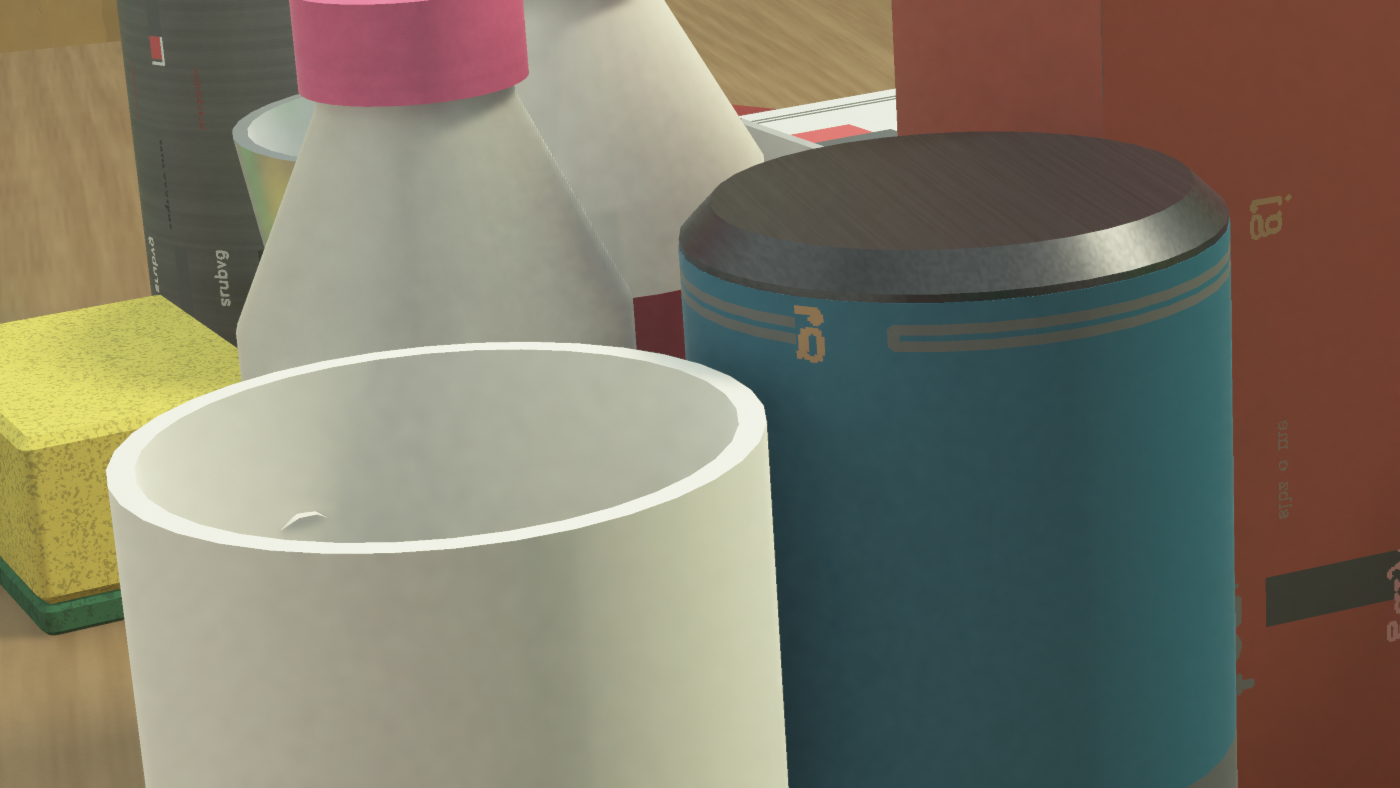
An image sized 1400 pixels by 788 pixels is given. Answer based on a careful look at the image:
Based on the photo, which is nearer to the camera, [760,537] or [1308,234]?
[760,537]

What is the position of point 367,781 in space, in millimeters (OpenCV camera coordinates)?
(-33, 39, 317)

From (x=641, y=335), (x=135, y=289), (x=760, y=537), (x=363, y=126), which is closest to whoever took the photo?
(x=760, y=537)

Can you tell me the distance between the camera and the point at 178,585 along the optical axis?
321 millimetres

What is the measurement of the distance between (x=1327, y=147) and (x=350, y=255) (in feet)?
0.43

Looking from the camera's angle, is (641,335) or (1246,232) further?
(641,335)

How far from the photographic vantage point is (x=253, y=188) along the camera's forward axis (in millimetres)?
614

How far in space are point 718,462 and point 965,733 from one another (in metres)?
0.06

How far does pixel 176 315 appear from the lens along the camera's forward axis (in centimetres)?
65.7

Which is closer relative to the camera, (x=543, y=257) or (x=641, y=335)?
(x=543, y=257)

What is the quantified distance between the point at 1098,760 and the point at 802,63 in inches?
27.84

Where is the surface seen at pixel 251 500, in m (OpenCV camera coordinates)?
(-0.052, 0.012, 0.368)

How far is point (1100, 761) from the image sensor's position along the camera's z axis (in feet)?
1.21

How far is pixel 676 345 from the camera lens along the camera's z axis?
0.48 meters

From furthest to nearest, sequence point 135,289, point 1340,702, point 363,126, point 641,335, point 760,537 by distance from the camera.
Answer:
point 135,289 > point 641,335 > point 1340,702 > point 363,126 > point 760,537

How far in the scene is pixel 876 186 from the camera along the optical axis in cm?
38.1

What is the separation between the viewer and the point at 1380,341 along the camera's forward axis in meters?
0.43

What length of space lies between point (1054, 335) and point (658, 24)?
15.1 cm

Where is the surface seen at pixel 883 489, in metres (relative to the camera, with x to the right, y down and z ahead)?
(0.021, 0.011, 0.358)

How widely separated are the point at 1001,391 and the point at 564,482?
5.7 centimetres

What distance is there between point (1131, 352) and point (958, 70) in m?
0.10

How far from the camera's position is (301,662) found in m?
0.32

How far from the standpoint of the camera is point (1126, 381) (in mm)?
357
